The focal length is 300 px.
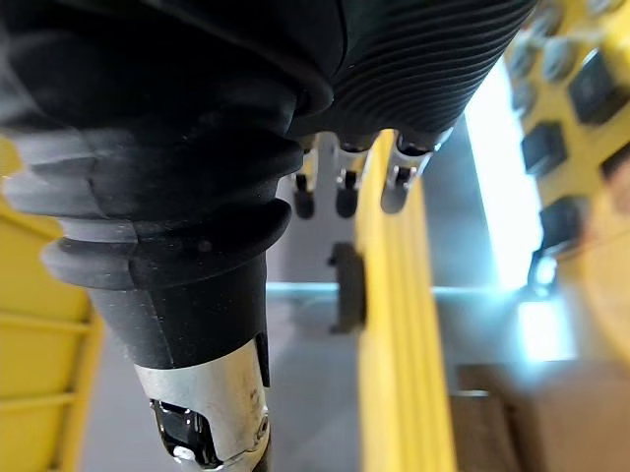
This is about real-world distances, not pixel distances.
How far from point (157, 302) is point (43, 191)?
0.028 meters

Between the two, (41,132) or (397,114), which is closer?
(41,132)

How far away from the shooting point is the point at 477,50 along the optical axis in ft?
0.228

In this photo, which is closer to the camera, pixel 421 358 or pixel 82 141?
pixel 82 141

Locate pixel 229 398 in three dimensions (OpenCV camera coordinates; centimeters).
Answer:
(-2.1, 4.2, 8.4)

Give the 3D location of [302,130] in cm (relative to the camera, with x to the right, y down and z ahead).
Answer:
(-0.1, -3.9, 9.7)

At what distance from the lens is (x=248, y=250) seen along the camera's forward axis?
6.2 cm

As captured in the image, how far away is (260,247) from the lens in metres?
0.064

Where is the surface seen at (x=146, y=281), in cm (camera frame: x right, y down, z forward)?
(-3.0, 0.6, 5.7)

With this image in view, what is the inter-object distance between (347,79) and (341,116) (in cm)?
1.8

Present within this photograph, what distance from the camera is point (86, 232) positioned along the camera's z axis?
0.055 m

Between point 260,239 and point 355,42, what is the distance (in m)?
0.045

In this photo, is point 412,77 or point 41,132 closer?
point 41,132

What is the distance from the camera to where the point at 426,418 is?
1.076 feet

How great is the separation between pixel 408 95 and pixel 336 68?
0.029 metres

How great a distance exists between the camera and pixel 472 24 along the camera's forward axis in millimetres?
64

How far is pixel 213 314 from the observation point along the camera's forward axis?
0.070 metres

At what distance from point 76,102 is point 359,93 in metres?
0.064

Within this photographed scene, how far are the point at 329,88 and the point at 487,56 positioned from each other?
42 mm

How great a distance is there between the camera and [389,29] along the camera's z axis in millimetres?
61

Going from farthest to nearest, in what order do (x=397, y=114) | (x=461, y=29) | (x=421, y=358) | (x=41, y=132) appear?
1. (x=421, y=358)
2. (x=397, y=114)
3. (x=461, y=29)
4. (x=41, y=132)

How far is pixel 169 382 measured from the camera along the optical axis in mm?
77

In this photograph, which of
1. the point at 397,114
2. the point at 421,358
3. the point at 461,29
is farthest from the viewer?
the point at 421,358
